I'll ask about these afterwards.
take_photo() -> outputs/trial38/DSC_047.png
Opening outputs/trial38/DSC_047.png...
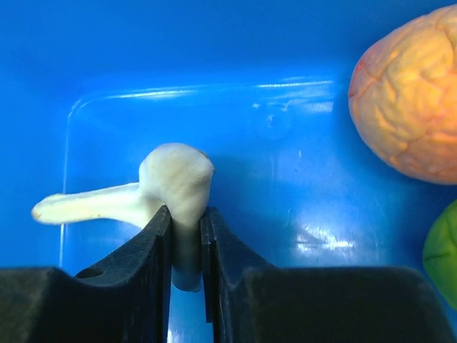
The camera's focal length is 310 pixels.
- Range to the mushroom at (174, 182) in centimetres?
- I'd estimate 12.7 centimeters.
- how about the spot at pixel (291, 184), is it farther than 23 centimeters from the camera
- no
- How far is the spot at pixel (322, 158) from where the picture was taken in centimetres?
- Close to 15.9 centimeters.
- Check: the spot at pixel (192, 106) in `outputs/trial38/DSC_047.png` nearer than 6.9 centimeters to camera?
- no
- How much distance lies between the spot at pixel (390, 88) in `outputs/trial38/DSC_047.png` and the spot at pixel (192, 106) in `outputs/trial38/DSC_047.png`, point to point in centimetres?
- The distance is about 9.4 centimeters.
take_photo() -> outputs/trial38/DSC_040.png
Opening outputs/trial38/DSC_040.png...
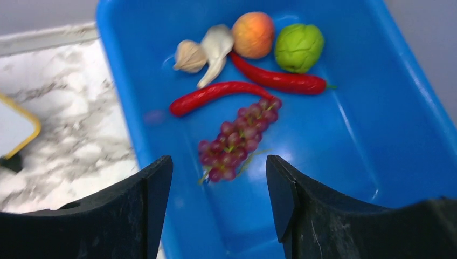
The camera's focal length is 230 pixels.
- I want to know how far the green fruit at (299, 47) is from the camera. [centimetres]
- Roughly 31.2 centimeters from the viewpoint.
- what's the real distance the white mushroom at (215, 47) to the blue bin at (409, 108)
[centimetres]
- roughly 25.8 centimeters
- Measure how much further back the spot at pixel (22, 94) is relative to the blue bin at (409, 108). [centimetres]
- The spot at pixel (22, 94) is farther by 12.6 centimeters.
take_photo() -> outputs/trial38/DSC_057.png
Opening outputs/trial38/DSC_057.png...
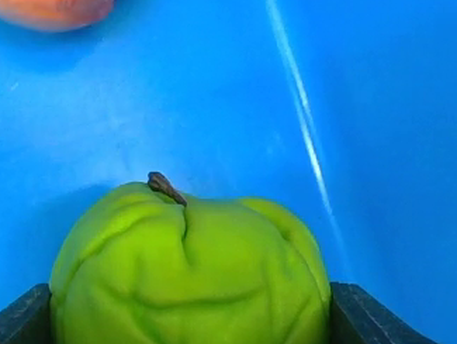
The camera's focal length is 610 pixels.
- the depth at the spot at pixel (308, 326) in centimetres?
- Roughly 12.0 centimeters.
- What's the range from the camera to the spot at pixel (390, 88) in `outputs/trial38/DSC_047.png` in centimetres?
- It's about 11.6 centimeters away.
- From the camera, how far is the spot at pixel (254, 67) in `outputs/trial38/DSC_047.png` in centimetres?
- Maybe 16.0 centimeters.
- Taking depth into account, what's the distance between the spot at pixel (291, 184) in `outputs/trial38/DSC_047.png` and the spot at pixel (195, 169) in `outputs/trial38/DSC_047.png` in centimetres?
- The distance is about 5.6 centimeters.
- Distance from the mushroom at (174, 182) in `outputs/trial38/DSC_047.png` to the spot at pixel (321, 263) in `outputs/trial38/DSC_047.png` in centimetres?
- approx 8.3 centimeters
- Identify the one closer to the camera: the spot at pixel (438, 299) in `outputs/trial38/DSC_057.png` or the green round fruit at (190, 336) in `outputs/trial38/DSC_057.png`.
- Looks like the green round fruit at (190, 336) in `outputs/trial38/DSC_057.png`.
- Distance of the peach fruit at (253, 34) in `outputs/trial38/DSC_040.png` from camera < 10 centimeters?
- no
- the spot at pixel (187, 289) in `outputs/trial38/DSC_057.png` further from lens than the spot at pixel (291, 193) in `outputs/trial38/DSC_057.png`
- no
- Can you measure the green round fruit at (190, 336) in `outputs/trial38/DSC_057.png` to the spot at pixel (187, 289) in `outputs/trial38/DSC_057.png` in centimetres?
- I get 0.9 centimeters.
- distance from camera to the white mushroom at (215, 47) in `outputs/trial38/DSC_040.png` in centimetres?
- The white mushroom at (215, 47) in `outputs/trial38/DSC_040.png` sits about 35.0 centimeters away.
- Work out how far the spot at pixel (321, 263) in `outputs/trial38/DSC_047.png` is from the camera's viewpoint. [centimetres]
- Estimated at 15.4 centimeters.
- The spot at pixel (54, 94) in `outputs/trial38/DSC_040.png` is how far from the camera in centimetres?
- Looks like 37.6 centimeters.
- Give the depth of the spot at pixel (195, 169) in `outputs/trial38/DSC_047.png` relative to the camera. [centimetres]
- The camera is 12.7 centimeters from the spot at pixel (195, 169) in `outputs/trial38/DSC_047.png`.
